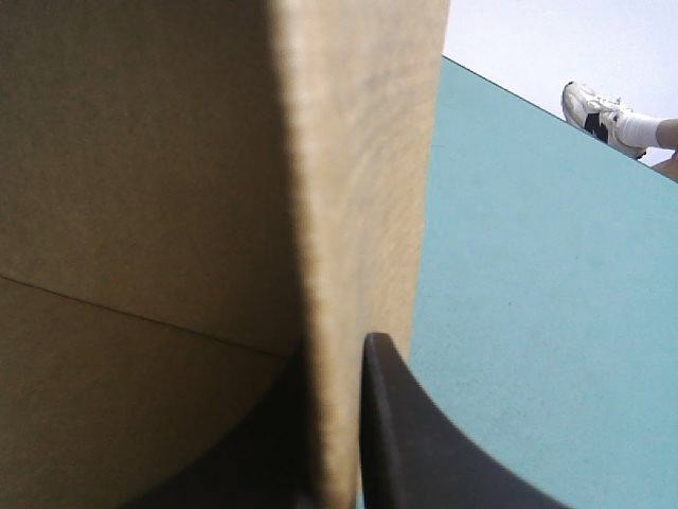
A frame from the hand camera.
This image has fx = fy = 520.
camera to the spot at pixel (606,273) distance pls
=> 50cm.
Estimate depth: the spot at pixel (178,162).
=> 17cm.
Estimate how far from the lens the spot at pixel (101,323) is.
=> 19cm.
